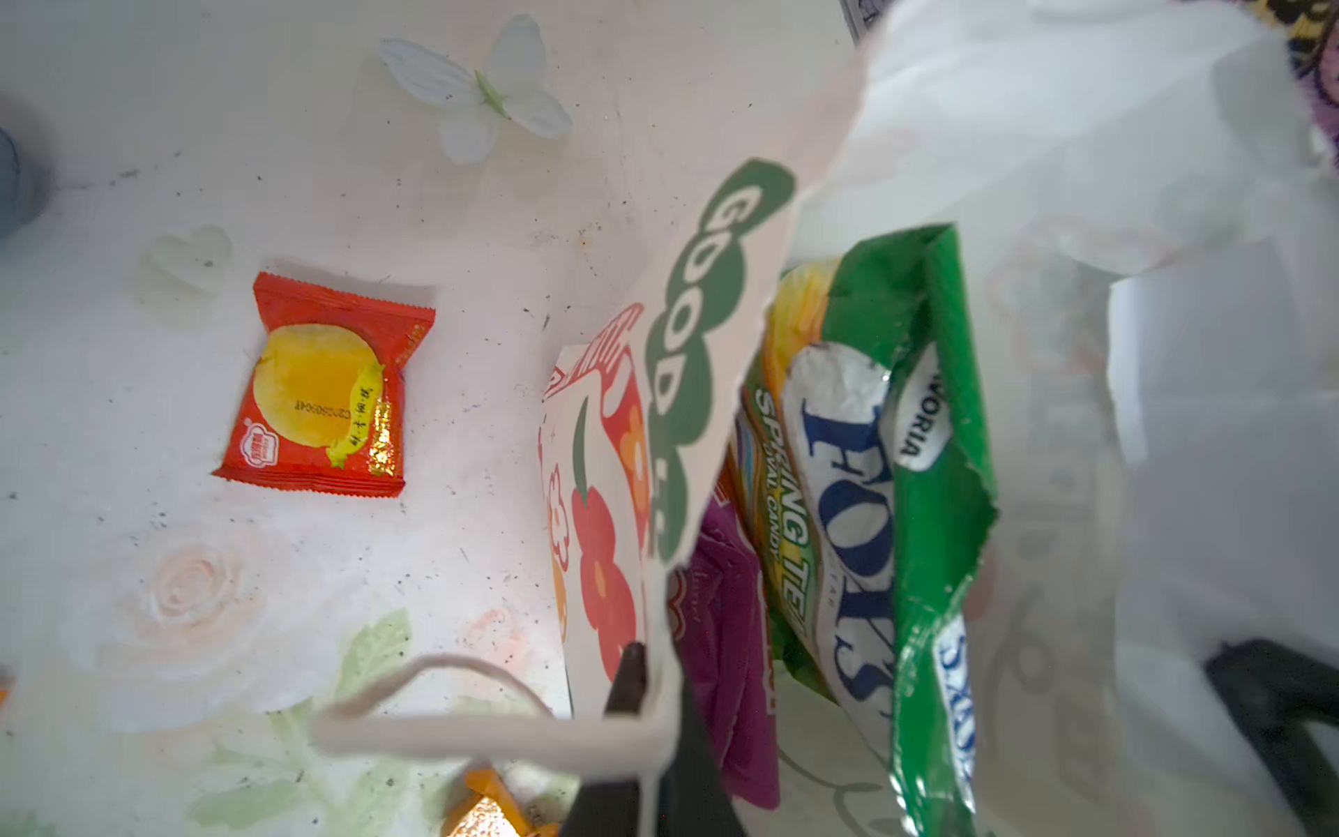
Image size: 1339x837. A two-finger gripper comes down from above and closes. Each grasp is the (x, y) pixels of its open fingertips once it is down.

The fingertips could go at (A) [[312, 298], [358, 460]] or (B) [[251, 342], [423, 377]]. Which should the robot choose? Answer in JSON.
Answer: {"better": "B", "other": "too_narrow"}

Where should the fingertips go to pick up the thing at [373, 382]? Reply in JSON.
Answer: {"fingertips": [[236, 375], [424, 407]]}

